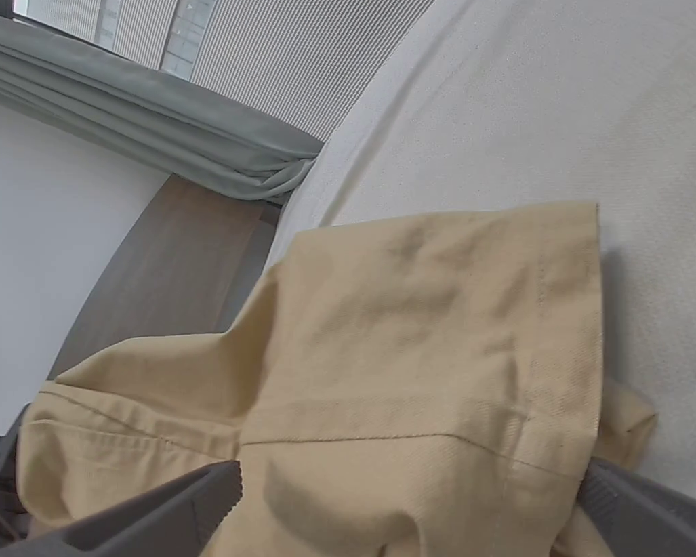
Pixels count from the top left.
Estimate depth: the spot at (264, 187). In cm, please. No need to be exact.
Around 129 cm
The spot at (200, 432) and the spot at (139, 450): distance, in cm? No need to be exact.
Around 4 cm
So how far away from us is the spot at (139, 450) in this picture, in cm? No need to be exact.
Around 18 cm
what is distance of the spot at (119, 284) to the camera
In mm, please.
Around 1000 mm
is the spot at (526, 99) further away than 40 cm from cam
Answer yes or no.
No
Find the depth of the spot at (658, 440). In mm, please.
Around 75 mm
